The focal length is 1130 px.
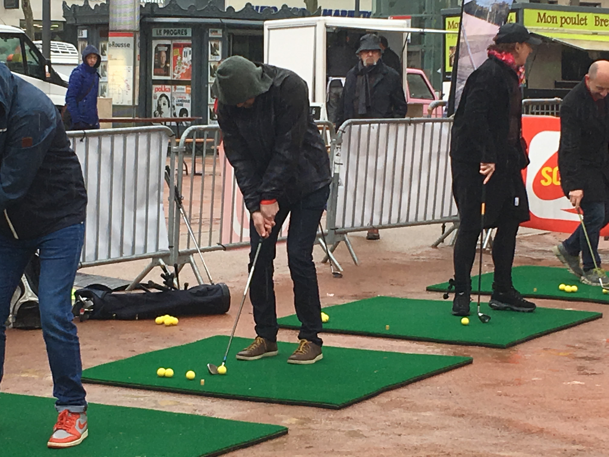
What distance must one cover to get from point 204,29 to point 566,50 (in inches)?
355

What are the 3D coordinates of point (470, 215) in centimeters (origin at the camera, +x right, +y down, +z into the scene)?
(123, -10, 832)

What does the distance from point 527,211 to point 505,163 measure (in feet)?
1.78

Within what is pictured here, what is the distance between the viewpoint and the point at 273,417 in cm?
575

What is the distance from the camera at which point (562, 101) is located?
9758mm

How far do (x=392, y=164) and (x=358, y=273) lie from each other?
4.66 ft

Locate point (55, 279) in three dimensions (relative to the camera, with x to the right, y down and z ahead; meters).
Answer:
(-1.13, 0.23, 5.11)

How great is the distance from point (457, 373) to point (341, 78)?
15.2 meters

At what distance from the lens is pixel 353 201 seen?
1127 centimetres

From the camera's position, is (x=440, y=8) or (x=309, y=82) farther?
(x=440, y=8)

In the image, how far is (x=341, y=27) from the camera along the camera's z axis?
2200 cm

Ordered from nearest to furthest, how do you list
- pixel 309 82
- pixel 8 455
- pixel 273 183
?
pixel 8 455 → pixel 273 183 → pixel 309 82

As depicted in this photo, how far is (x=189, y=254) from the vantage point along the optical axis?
962 cm

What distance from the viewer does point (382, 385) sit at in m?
6.36

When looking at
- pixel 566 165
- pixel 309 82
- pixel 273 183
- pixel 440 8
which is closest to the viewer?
pixel 273 183

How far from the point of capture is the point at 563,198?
12.0 m

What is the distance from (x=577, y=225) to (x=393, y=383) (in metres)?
6.00

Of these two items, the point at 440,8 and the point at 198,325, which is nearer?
the point at 198,325

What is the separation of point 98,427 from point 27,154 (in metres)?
1.45

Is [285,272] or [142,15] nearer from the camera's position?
[285,272]

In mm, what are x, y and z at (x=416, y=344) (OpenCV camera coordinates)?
(763, 794, 7691)

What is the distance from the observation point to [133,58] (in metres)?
27.9

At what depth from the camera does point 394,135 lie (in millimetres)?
11562
